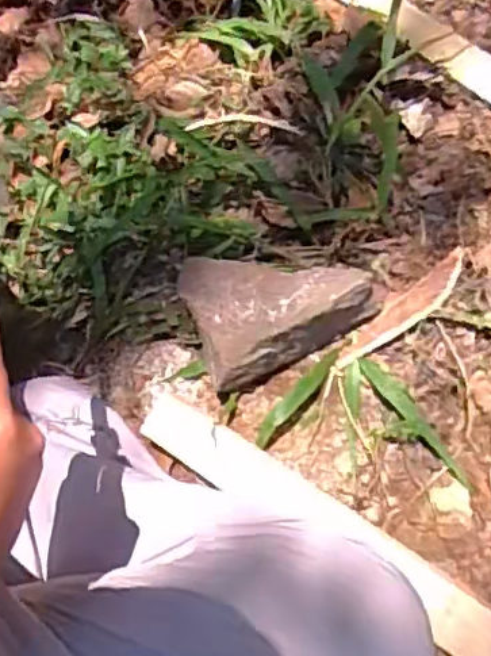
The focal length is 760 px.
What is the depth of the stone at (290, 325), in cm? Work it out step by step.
Endpoints: (186, 305), (378, 305)
Physical size: about 18.1 cm
Size in pixels = 378 - 186 = 192 px
Depth = focal length * physical size / size in pixels = 760 * 18.1 / 192 = 71.6 cm
